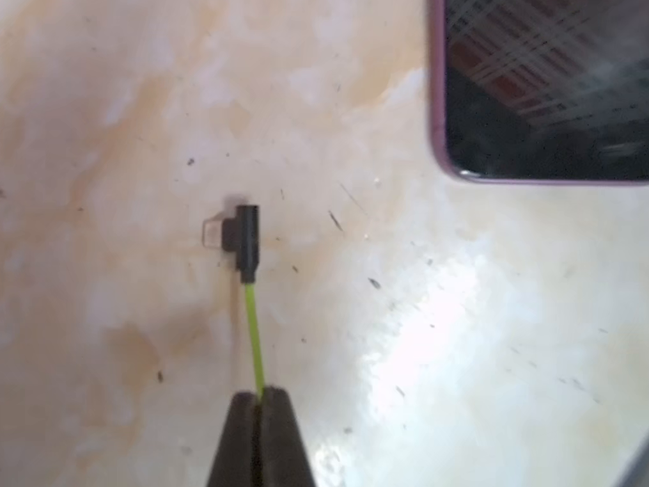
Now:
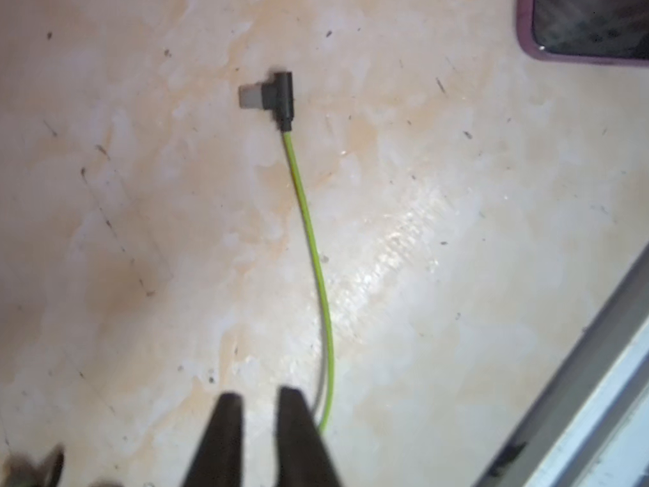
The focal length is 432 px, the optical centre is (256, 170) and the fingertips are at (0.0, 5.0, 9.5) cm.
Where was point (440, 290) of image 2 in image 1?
out of view
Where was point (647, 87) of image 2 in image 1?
[625, 211]
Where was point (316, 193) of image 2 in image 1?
[176, 362]
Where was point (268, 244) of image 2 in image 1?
[117, 429]
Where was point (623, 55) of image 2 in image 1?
[585, 174]
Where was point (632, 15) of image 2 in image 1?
[589, 117]
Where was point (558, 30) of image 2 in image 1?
[488, 143]
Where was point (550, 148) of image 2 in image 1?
[491, 297]
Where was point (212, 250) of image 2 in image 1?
[47, 437]
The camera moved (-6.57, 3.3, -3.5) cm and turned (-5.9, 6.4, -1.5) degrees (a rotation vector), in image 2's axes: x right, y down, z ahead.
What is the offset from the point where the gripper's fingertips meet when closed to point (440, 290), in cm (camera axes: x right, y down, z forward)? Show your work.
Match in image 1: out of view, so can't triangulate
Estimated depth ≈ 17.7 cm
Right of the camera ≈ 7.5 cm
Down from the camera ≈ 4.6 cm
From the fingertips = (right, down, depth) - fingertips = (7.5, 4.6, 17.7) - (0.0, 5.0, 9.5) = (7.5, -0.4, 8.2) cm
Between the fingers? no
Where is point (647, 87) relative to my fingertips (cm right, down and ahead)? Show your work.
Match in image 1: (625, 211)
Lens distortion: small
Corrected for the turn = (625, 211) rotated by (5.9, -6.4, 1.5) degrees = (546, 173)
Shift in x = 546 - 647 = -101 px
Pixels from centre = 546 - 256 = 290 px
Depth = (focal length × move right - pixels from centre × move ahead) / shift = (432 × (-6.57) - 290 × (-3.5)) / (-101) = (-2838.24 - (-1015)) / (-101) = -1823.24 / (-101) = 18.1 cm
Right of the camera ≈ 16.4 cm
Down from the camera ≈ -3.2 cm
From the fingertips = (right, down, depth) - fingertips = (16.4, -3.2, 18.1) - (0.0, 5.0, 9.5) = (16.4, -8.2, 8.6) cm
Between the fingers? no
